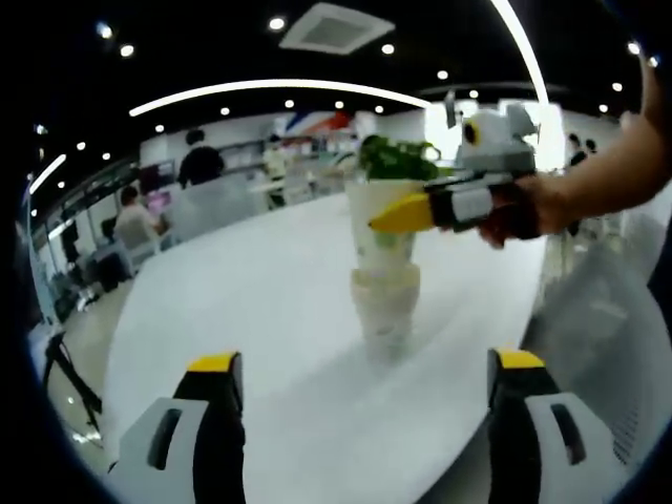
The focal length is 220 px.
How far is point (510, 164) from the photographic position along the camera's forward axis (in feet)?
0.51

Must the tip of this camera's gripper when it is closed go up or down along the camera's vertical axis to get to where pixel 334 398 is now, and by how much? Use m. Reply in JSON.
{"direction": "down", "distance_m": 0.101}

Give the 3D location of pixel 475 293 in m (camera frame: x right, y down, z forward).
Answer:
(0.200, 0.061, 0.346)

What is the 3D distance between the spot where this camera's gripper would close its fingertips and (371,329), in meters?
0.11

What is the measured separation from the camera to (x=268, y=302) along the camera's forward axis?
0.38 meters

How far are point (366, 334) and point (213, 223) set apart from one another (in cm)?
106.9

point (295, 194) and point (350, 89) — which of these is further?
point (350, 89)

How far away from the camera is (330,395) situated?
0.21m

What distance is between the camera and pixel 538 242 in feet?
1.65

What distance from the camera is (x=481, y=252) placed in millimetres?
480

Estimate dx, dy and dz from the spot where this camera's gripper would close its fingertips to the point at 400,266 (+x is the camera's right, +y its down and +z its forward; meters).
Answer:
(0.041, -0.043, 0.077)

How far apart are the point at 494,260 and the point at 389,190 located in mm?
395

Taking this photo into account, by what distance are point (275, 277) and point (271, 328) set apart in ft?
0.55

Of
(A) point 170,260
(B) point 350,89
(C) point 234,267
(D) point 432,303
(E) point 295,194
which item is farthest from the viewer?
(B) point 350,89

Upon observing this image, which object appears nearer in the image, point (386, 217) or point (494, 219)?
point (386, 217)

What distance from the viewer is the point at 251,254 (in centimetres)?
60.7

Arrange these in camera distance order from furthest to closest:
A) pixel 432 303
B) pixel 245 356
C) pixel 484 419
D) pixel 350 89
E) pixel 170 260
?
pixel 350 89
pixel 170 260
pixel 432 303
pixel 245 356
pixel 484 419

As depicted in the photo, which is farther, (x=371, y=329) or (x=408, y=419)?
(x=371, y=329)

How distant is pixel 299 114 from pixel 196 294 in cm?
574.7

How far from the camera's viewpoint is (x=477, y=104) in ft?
12.72

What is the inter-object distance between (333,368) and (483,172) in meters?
0.28

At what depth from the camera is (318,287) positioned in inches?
16.48

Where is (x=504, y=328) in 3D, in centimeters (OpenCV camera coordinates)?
(20.9, 10.0, 26.2)

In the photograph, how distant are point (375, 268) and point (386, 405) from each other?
0.14 meters

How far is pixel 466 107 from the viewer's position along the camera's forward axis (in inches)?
161.46

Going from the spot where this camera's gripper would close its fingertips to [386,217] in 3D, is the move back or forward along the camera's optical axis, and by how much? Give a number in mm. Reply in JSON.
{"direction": "forward", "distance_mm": 40}

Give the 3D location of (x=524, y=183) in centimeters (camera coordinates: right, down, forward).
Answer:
(15.5, -7.0, 15.9)
